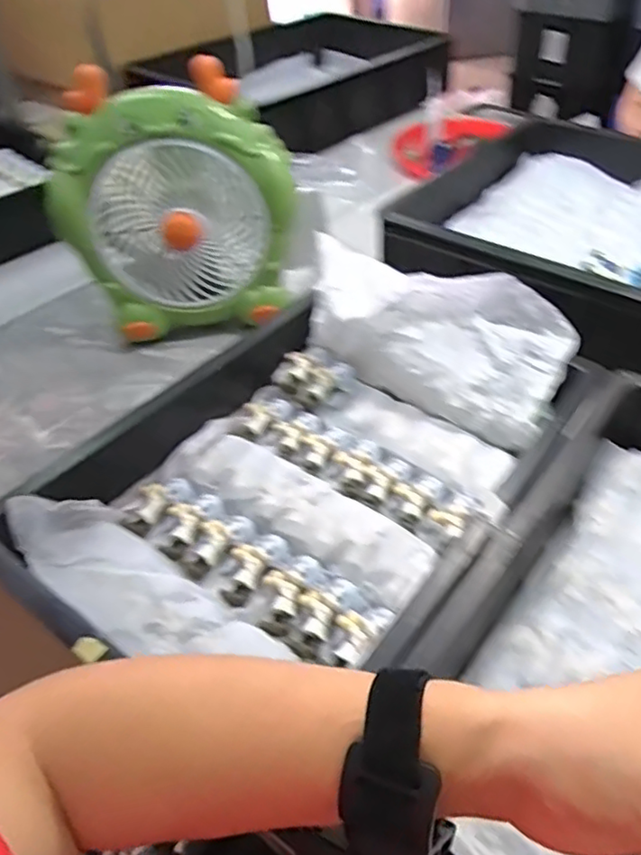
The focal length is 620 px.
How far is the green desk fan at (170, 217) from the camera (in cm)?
76.6
